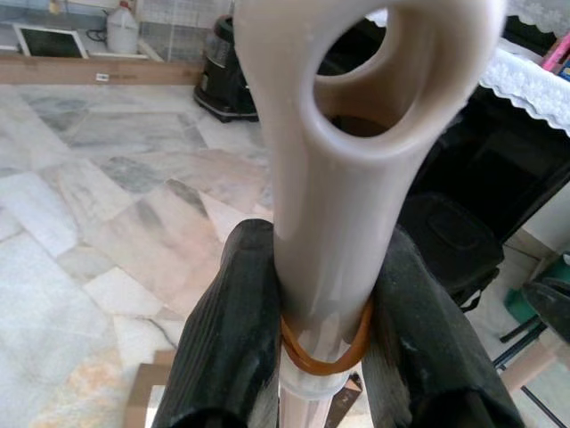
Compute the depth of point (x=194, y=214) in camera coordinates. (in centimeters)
121 centimeters

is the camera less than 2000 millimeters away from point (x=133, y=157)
yes

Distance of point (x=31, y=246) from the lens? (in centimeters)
94 centimeters

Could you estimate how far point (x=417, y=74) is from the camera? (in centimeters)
8 centimeters

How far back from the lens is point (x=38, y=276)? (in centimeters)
89 centimeters

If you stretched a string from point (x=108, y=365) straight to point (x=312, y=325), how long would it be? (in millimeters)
898 millimeters

